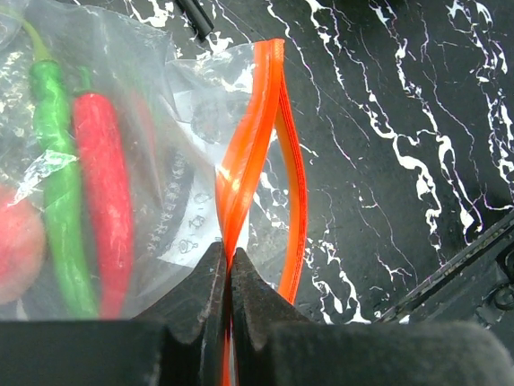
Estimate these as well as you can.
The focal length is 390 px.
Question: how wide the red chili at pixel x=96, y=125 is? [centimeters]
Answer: Around 2.8 centimeters, I'd say.

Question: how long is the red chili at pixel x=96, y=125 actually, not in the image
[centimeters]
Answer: I'd say 15.2 centimeters.

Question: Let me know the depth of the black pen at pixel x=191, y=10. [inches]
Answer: I'd estimate 11.8 inches.

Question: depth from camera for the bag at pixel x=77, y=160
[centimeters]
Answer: It's roughly 26.8 centimeters from the lens.

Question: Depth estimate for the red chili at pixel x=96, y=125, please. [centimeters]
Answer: 27.4 centimeters from the camera.

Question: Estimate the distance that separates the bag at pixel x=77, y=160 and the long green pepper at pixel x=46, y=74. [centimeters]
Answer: My estimate is 6.6 centimeters.

